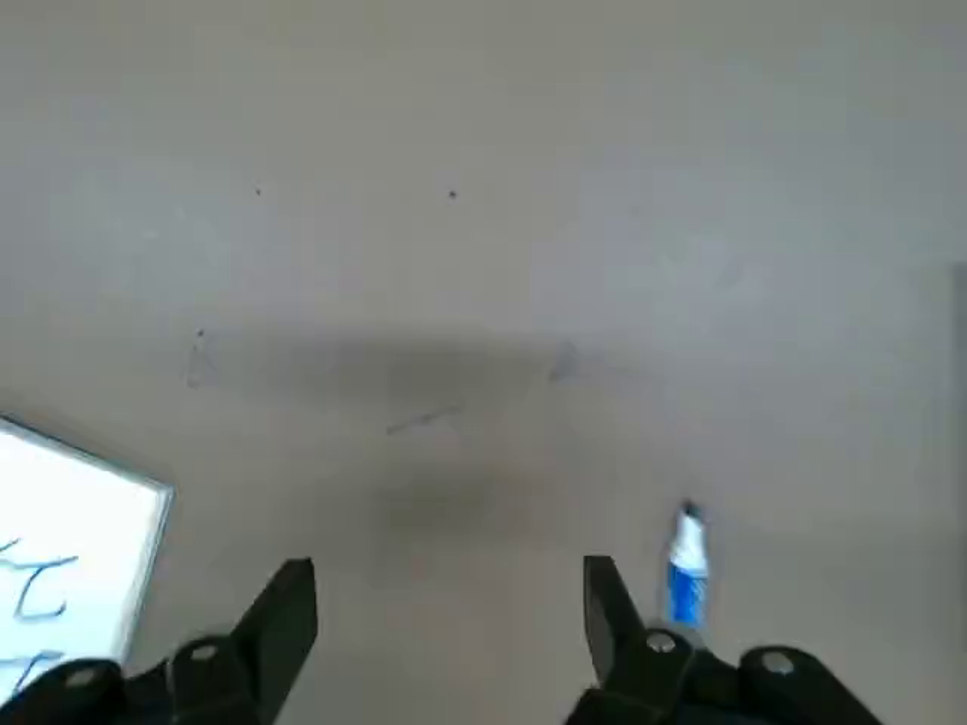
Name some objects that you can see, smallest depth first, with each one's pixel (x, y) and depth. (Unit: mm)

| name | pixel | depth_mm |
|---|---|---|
| blue and white marker | [688, 558] | 293 |
| small whiteboard | [80, 533] | 337 |

